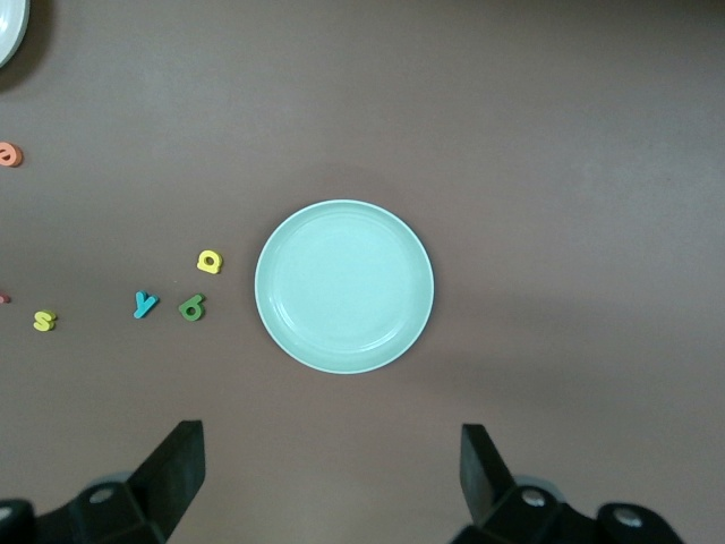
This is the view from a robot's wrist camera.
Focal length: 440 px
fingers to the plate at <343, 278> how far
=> 344 mm
